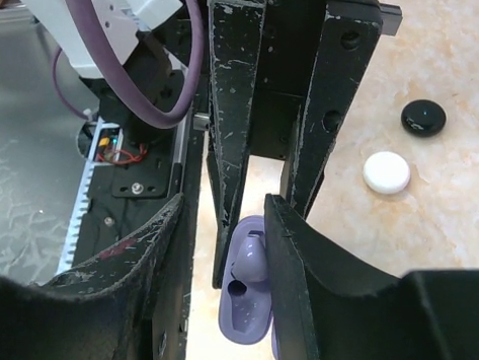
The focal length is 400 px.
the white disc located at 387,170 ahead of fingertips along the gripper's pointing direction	17.6 cm
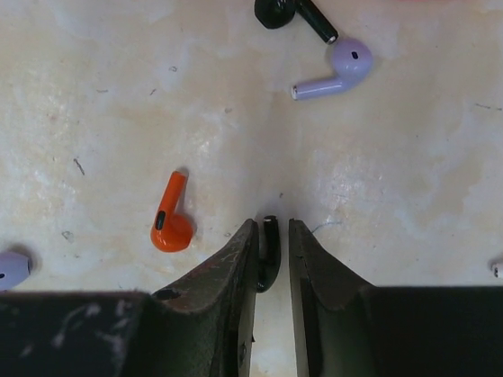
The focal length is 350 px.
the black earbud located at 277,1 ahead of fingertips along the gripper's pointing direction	4.8 cm
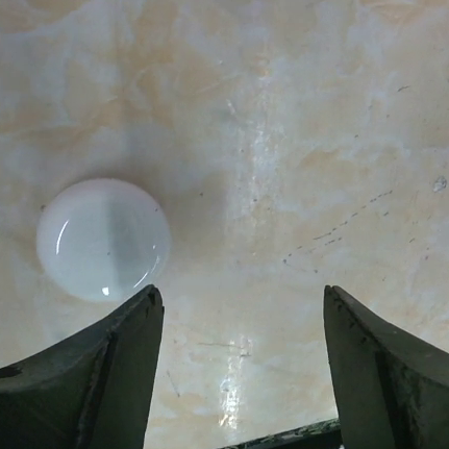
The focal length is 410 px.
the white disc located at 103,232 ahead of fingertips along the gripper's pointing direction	3.0 cm
